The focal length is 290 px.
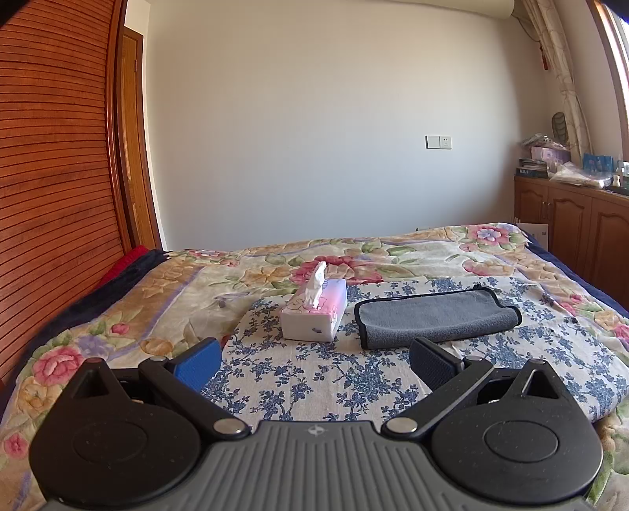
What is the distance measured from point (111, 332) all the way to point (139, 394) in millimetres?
599

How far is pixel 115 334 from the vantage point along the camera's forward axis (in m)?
0.52

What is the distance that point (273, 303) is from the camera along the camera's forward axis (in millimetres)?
651

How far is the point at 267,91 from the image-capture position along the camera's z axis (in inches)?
60.27

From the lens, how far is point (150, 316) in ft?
2.00

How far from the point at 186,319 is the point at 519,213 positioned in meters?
2.00

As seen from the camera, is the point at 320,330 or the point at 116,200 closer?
the point at 320,330

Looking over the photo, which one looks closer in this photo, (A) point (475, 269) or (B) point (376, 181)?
(A) point (475, 269)

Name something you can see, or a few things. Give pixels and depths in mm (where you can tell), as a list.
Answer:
- blue-flowered white cloth (315, 377): 393 mm
- floral blanket (393, 252): 960 mm
- slatted wooden headboard (51, 177)

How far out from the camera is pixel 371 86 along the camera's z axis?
1.50 m

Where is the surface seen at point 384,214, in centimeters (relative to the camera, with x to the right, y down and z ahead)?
(41.4, -36.4, 177.3)

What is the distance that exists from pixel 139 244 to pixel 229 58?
4.501 feet

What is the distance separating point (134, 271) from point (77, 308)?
261 millimetres

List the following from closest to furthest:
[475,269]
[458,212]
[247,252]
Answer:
[475,269], [247,252], [458,212]

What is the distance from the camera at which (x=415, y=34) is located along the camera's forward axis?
52.49 inches

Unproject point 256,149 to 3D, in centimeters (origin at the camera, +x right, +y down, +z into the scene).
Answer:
(-37.7, -75.7, 166.9)

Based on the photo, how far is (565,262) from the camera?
3.851 ft

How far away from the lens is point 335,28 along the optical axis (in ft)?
4.45
